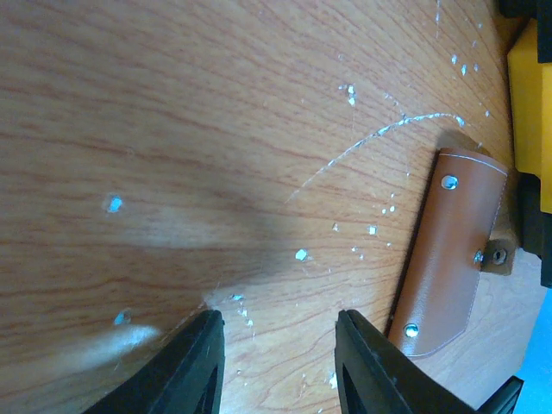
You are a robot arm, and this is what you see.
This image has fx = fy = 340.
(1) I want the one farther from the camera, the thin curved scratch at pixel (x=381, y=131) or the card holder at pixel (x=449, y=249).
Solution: The card holder
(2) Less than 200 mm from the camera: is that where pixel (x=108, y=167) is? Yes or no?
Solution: Yes
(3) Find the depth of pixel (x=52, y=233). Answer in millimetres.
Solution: 65 mm
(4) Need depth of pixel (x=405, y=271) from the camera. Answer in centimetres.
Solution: 17.1 cm
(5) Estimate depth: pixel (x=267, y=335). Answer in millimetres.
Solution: 114 mm
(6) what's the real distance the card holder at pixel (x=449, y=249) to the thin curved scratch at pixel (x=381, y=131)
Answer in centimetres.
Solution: 7.2 cm
